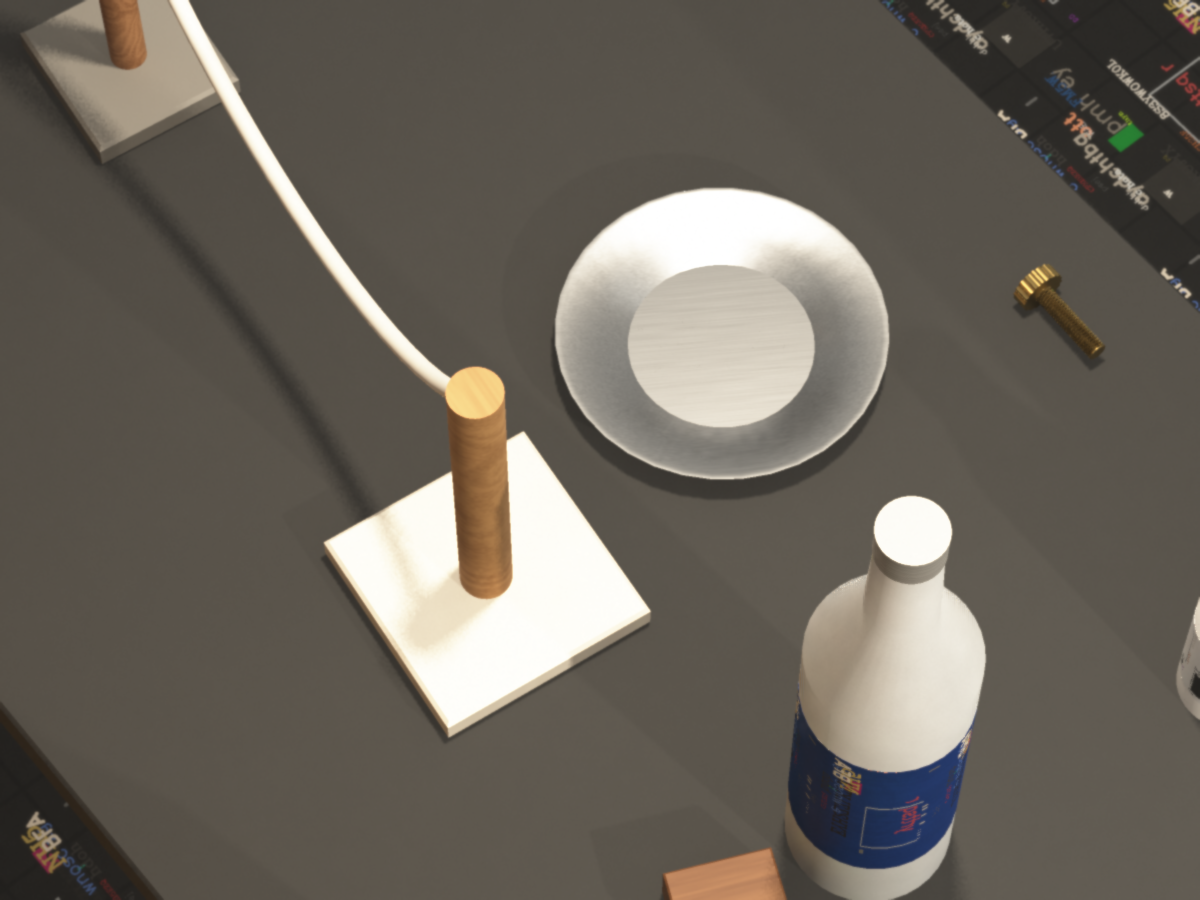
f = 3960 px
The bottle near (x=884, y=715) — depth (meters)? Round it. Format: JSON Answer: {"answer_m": 1.6}
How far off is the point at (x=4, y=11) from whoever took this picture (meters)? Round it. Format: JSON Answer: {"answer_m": 2.0}
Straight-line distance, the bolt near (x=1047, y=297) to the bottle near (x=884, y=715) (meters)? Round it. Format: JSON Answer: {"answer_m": 0.4}
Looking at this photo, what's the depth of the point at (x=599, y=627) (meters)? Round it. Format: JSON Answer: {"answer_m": 1.8}
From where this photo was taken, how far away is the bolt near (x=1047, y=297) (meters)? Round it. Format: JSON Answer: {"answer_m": 1.9}
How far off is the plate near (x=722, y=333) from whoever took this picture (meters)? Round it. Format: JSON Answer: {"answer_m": 1.9}
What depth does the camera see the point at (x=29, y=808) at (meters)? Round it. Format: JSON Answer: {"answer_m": 2.7}
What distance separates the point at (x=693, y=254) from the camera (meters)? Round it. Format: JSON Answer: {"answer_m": 1.9}
